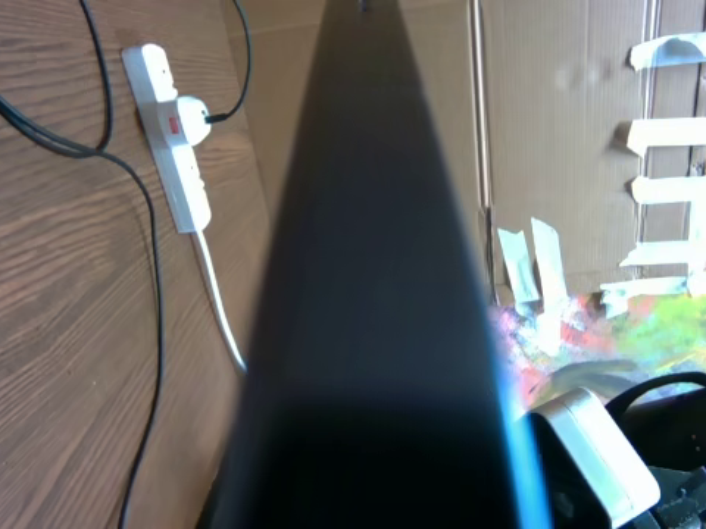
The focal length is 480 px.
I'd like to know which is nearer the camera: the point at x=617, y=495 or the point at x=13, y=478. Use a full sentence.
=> Between the point at x=617, y=495 and the point at x=13, y=478, the one that comes first in depth is the point at x=617, y=495.
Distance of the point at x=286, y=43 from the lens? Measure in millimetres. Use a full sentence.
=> Relative to the camera, the point at x=286, y=43 sits at a depth of 878 mm.
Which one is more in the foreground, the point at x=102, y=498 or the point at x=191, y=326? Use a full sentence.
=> Between the point at x=102, y=498 and the point at x=191, y=326, the one that comes first in depth is the point at x=102, y=498.
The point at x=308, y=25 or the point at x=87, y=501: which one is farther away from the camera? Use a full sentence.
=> Between the point at x=308, y=25 and the point at x=87, y=501, the object deeper in the scene is the point at x=308, y=25.
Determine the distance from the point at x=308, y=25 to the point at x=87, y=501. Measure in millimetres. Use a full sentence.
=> The distance of the point at x=308, y=25 from the point at x=87, y=501 is about 802 mm.
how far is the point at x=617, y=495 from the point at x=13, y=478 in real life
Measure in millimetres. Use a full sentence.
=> The distance of the point at x=13, y=478 from the point at x=617, y=495 is about 343 mm.
